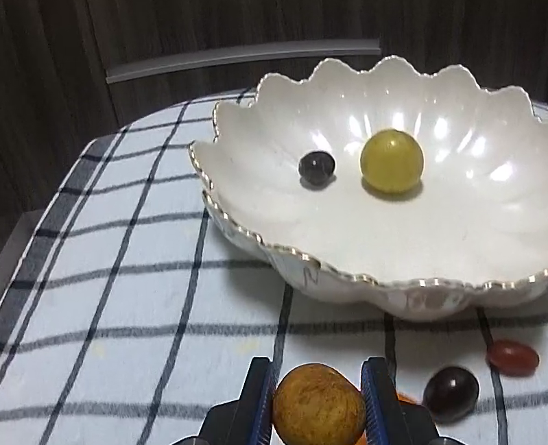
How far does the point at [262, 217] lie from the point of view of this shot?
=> 29.0 centimeters
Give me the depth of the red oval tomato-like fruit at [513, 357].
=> 18.7 centimeters
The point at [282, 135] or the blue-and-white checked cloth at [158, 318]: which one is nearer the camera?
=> the blue-and-white checked cloth at [158, 318]
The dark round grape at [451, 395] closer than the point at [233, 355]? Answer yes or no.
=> yes
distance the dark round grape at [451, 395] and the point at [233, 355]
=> 11.8 centimeters
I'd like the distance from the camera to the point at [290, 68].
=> 83.0 centimeters
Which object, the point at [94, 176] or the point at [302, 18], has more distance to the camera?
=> the point at [302, 18]
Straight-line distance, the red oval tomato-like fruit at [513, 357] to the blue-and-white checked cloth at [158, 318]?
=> 20.6 centimeters
